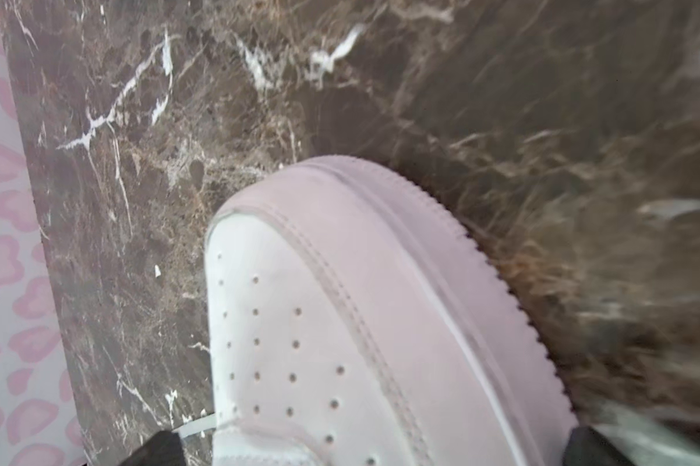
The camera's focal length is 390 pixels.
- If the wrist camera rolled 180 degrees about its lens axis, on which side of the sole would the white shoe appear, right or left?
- Right.
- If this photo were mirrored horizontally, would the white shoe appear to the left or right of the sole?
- Right.
